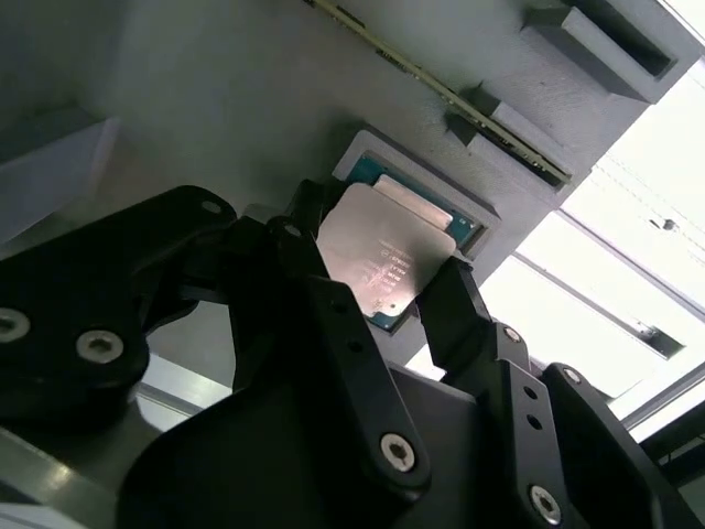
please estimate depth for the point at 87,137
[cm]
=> I'd estimate 13.3 centimeters.
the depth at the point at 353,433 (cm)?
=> Somewhere near 6.1 centimeters.
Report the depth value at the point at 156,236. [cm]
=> I'd say 8.8 centimeters.
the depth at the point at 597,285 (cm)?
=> 17.9 centimeters from the camera.
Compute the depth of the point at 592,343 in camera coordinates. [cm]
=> 19.3 centimeters, roughly.
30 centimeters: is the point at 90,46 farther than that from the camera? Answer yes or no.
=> No.
